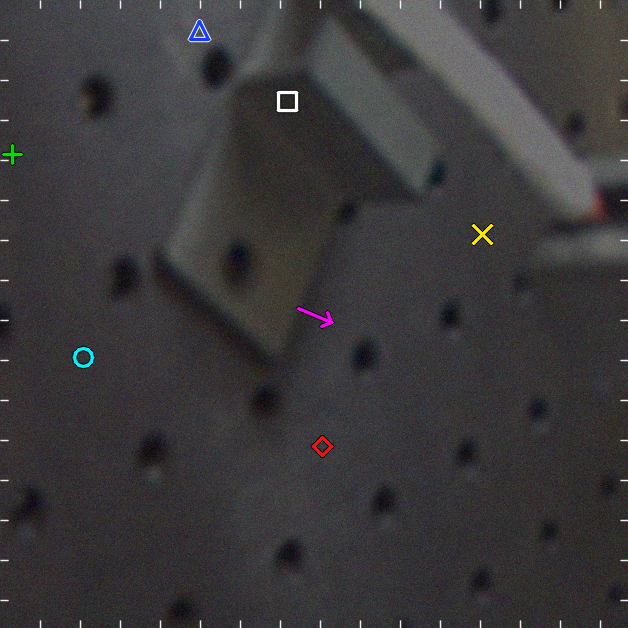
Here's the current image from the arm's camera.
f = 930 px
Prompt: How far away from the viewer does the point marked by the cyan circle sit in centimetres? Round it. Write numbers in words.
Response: Sixteen centimetres

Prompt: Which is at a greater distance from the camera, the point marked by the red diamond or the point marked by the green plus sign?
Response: The point marked by the red diamond

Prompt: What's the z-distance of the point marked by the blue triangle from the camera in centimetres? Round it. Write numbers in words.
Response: Seventeen centimetres

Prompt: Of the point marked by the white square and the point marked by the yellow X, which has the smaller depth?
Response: The point marked by the white square

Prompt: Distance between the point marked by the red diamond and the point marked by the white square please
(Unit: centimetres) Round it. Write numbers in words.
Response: Six centimetres

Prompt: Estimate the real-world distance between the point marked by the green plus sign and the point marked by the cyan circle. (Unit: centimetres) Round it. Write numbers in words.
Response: Three centimetres

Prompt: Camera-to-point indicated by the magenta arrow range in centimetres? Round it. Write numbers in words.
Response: Nineteen centimetres

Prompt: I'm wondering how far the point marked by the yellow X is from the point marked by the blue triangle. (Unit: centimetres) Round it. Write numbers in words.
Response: Eight centimetres

